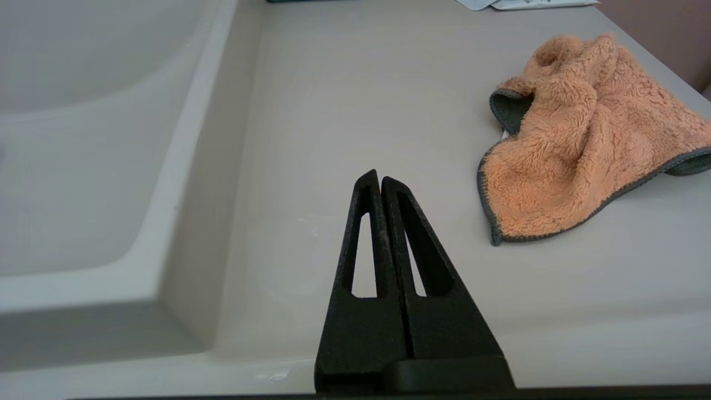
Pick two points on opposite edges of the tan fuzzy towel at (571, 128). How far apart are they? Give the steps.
Actual size ~ 14.2 cm
Edges: (478, 169), (664, 89)
Size in pixels = sqrt((664 - 478)**2 + (169 - 89)**2) = 202 px
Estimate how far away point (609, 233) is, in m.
0.214
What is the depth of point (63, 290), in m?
0.145
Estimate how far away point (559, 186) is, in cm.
22.9
